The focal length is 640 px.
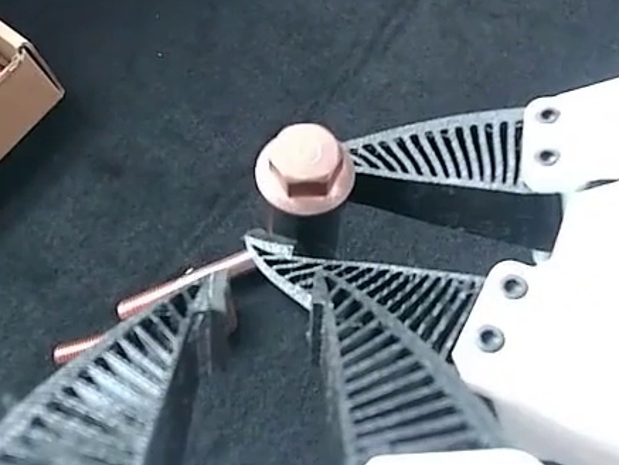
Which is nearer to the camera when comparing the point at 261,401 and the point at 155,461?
the point at 155,461

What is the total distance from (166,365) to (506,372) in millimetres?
54

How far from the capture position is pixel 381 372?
98 mm

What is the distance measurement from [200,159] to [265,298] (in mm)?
69

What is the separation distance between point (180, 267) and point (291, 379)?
6.3 cm

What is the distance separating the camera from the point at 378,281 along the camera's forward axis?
0.129m

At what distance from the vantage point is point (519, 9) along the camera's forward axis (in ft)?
0.961

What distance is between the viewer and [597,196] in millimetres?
119

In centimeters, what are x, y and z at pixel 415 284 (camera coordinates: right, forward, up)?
(2.0, 12.6, -1.0)

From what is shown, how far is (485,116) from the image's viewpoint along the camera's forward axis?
0.477 feet

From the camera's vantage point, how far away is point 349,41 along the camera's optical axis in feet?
0.962

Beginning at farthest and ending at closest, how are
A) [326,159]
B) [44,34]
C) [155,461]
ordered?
[44,34], [326,159], [155,461]

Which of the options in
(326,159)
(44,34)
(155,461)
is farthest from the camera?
(44,34)

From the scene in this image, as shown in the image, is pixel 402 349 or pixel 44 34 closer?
pixel 402 349

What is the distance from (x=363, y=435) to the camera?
0.087 m

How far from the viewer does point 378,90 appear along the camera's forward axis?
28.5cm

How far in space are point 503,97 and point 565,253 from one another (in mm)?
182

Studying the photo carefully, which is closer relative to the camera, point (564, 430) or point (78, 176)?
point (564, 430)

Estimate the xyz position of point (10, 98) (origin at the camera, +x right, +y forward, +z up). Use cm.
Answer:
(-12.5, 26.1, 5.6)

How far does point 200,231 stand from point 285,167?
152 mm

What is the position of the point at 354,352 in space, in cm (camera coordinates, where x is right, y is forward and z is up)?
(0.7, 10.3, -1.9)

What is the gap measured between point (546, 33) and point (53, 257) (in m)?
0.236

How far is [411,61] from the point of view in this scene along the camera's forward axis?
28.8 cm
